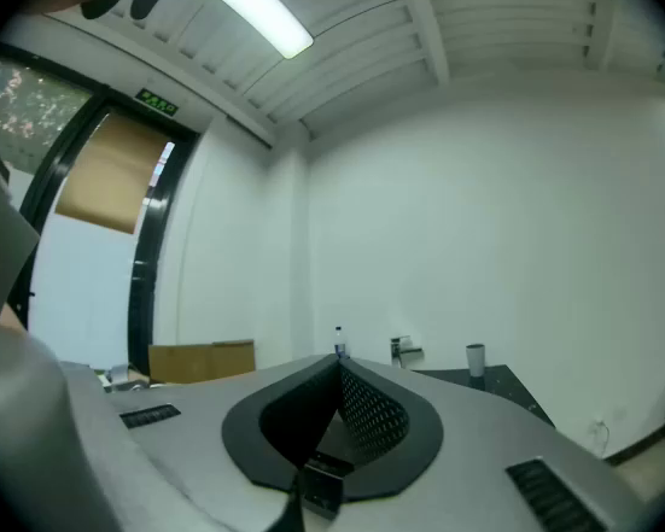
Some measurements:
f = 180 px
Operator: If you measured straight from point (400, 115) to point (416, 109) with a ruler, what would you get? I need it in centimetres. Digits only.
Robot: 16.0
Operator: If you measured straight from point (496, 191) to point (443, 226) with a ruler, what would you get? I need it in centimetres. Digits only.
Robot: 41.3
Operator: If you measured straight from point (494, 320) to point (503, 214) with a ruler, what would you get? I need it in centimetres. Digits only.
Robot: 60.6
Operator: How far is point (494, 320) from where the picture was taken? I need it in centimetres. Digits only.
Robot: 74.5
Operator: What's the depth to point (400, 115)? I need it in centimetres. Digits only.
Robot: 129.3
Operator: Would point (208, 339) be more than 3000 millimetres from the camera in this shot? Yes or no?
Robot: no
